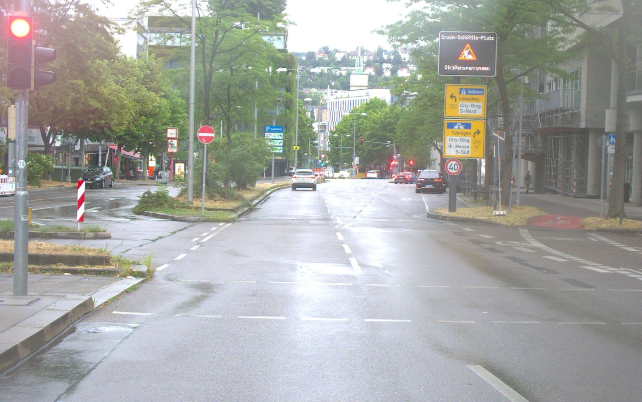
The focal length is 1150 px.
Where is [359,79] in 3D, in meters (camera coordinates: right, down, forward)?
(1.49, -4.25, 41.90)

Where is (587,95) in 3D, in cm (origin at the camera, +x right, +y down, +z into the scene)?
(1583, -590, 6747)

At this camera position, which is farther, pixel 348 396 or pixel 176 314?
pixel 176 314

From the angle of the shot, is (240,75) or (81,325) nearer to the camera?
(81,325)

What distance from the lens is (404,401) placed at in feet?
26.9

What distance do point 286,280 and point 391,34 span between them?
32.3 m

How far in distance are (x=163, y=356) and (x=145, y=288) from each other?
5366 mm

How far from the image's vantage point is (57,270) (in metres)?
16.7

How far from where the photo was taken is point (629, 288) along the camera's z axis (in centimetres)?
1713

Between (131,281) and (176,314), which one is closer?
(176,314)

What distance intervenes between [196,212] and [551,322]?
90.1 ft

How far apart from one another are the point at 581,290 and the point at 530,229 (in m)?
18.1

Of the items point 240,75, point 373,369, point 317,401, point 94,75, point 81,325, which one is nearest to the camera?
point 317,401

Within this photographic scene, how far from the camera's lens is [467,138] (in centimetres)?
4175

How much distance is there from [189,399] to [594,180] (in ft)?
223

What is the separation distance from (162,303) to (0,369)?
5.20 metres

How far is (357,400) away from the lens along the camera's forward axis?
26.4 ft

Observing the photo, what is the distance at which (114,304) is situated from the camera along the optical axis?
13288mm

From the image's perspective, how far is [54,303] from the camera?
12.2 meters

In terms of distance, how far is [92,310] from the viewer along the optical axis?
1214 cm

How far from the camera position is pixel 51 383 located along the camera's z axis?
863 cm

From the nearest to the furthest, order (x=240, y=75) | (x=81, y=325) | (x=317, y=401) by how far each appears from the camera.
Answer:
(x=317, y=401), (x=81, y=325), (x=240, y=75)

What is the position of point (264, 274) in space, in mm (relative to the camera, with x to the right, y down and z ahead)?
(-849, 1211, 17948)
